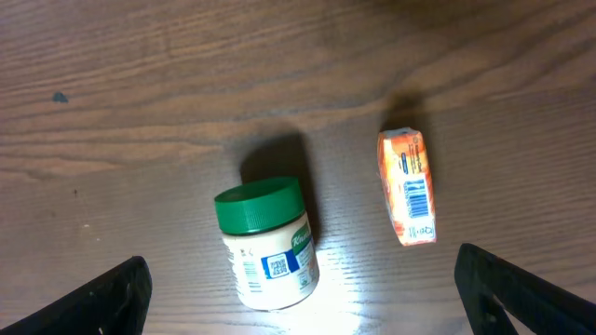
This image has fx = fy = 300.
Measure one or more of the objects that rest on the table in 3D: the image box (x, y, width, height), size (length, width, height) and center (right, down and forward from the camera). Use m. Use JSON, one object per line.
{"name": "white bottle with green lid", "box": [215, 177, 104, 133], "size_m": [0.084, 0.059, 0.066], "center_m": [-0.018, 0.051, 0.234]}

